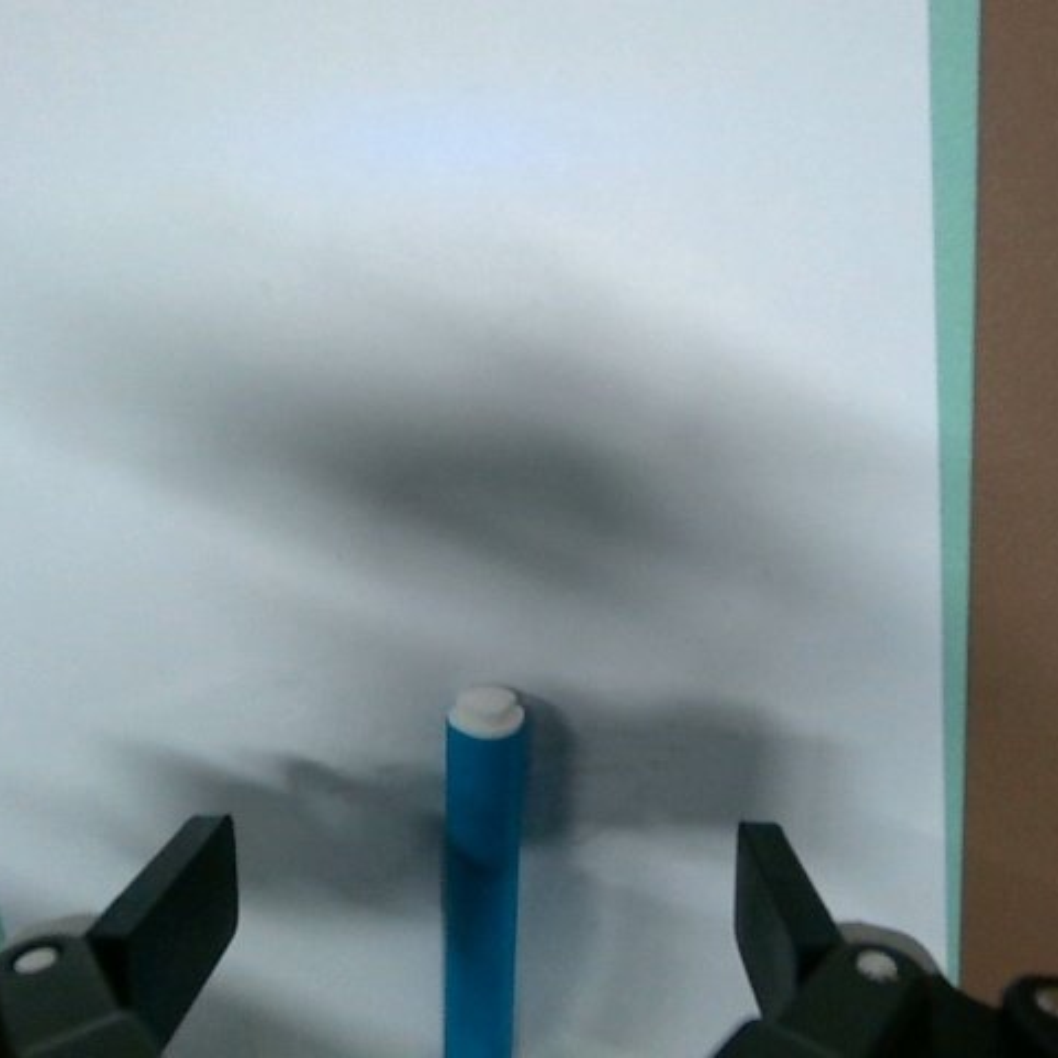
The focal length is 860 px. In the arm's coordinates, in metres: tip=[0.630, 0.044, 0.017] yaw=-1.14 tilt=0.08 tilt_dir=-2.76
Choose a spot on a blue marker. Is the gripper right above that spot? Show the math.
Blue marker: pixel (488, 737)
Where the gripper would land: (496, 820)
Offset right in the image ≈ -0.001 m
Offset up in the image ≈ 0.018 m
Image right, in the arm's axes = (cos(yaw), sin(yaw)) = (cos(-1.14), sin(-1.14)) = (0.418, -0.909)
Image up, in the arm's axes = (-sin(yaw), cos(yaw)) = (0.909, 0.418)
Move = offset right × image right + offset up × image up = -0.001 × (0.418, -0.909) + 0.018 × (0.909, 0.418) = (0.016, 0.008) m
Target = tip + move = (0.630, 0.044) + (0.016, 0.008) = (0.646, 0.052) m
Distance to move = √(0.016² + 0.008²) = 0.018 m
Lined up (within 0.02 m)? 0.018 < 0.02, so yes
